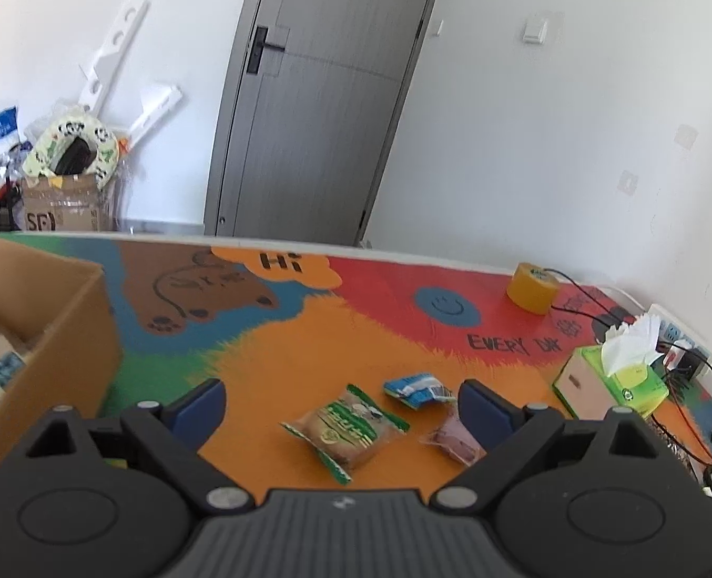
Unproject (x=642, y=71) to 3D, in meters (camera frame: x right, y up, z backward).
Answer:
(0.705, 0.529, -0.650)

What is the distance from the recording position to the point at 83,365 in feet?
0.589

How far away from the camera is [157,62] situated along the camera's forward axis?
1.332 m

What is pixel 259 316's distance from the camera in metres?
0.376

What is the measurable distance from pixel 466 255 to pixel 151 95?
143.8cm

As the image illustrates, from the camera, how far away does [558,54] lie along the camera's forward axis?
0.899 m

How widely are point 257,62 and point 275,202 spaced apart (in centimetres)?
70.5

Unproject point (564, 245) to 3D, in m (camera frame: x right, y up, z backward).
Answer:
(0.556, 0.117, -0.937)

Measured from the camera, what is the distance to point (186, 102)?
148.4 centimetres

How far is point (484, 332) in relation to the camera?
46.6 centimetres

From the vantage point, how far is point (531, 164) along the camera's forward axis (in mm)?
1048

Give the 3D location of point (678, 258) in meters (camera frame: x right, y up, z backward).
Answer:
(0.687, 0.065, -0.621)

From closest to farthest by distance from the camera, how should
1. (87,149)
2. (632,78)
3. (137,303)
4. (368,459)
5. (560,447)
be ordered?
(560,447), (368,459), (137,303), (632,78), (87,149)

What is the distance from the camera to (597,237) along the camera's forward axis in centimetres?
83.5

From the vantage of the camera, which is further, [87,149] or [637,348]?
[87,149]

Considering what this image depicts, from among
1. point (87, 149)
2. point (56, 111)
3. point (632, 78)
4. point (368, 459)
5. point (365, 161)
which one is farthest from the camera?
point (365, 161)

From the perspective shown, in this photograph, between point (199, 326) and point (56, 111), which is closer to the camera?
point (199, 326)

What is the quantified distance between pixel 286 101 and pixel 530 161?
44.54 inches

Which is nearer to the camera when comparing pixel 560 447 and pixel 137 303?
pixel 560 447

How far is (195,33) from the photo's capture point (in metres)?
1.321

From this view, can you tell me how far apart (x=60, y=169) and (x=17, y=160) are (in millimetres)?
218

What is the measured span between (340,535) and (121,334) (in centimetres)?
31.7

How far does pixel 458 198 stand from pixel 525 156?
351mm
